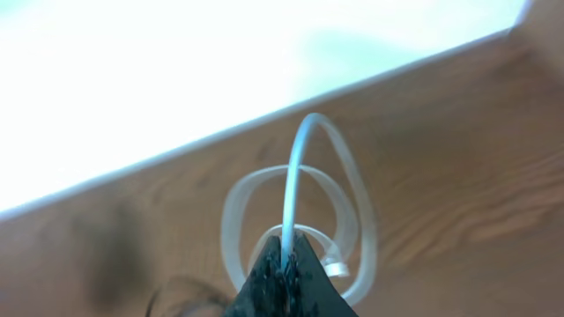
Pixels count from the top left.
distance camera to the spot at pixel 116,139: 574 millimeters
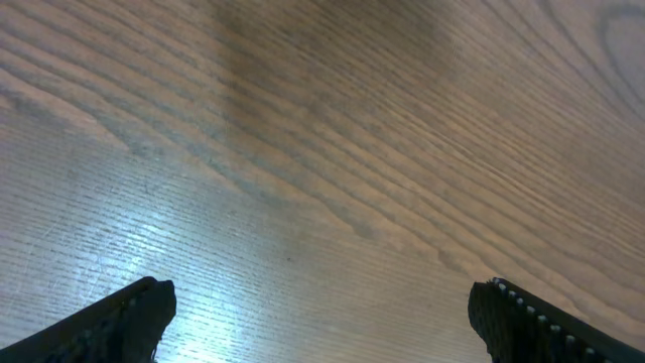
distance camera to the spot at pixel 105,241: 203 millimeters
